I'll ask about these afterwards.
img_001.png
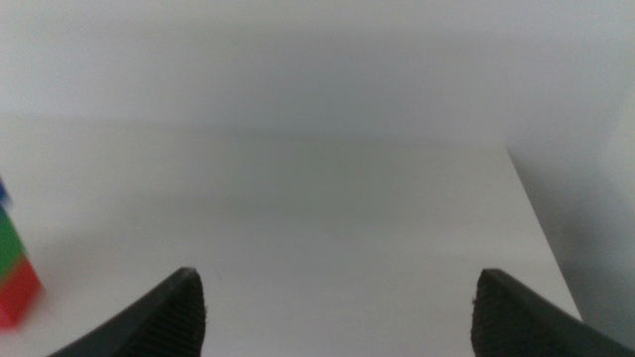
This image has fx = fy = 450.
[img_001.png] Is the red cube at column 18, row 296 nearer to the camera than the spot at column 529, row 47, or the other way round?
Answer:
the red cube at column 18, row 296
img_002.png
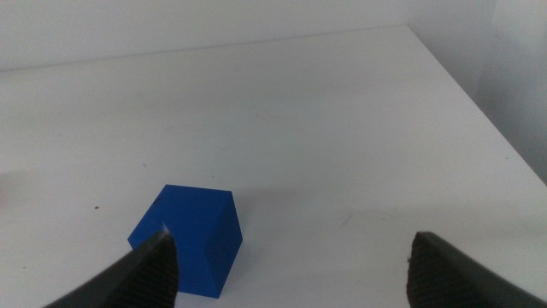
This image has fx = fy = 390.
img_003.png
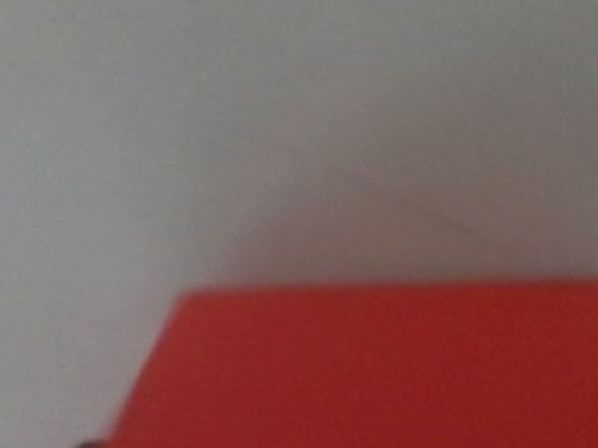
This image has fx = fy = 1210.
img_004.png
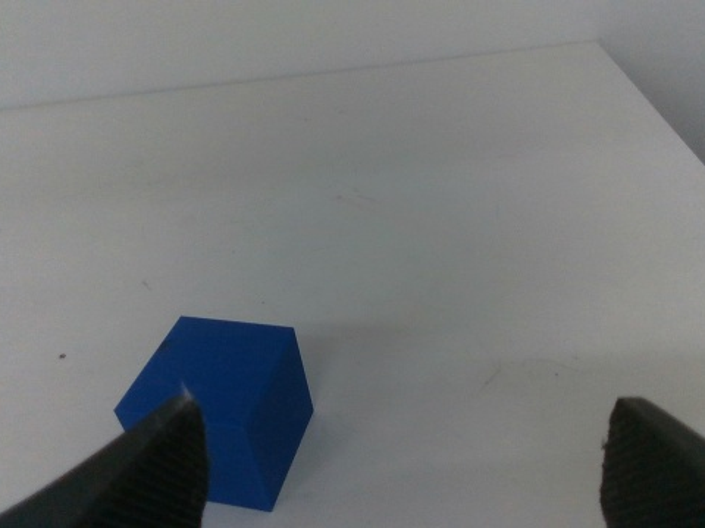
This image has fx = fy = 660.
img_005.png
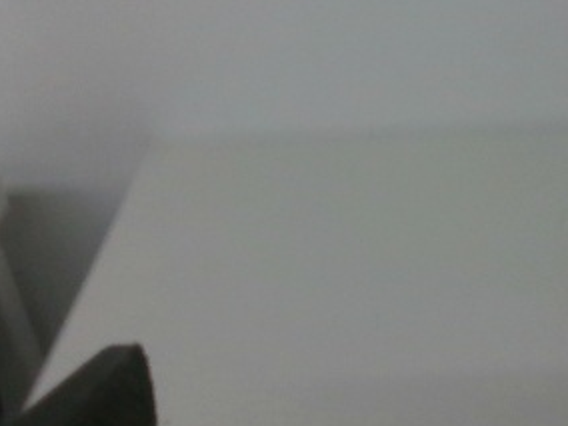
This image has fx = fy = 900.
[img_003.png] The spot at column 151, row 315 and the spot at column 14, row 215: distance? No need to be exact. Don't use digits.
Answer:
two centimetres
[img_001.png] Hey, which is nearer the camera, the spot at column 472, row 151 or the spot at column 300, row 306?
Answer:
the spot at column 300, row 306
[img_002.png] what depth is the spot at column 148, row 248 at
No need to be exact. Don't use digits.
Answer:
ten centimetres
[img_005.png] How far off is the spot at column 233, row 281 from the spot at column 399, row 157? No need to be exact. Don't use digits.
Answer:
seventeen centimetres
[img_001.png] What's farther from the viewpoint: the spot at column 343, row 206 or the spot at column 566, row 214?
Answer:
the spot at column 566, row 214
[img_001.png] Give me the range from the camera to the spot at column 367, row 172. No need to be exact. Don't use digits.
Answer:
fifty-eight centimetres
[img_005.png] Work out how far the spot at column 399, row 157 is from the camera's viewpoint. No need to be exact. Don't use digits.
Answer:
sixty-five centimetres
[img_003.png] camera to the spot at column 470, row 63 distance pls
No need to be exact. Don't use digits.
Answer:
fourteen centimetres
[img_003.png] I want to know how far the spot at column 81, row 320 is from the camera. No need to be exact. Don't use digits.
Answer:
fifteen centimetres
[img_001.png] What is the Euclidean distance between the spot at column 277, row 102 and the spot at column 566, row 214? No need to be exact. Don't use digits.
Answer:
forty-seven centimetres
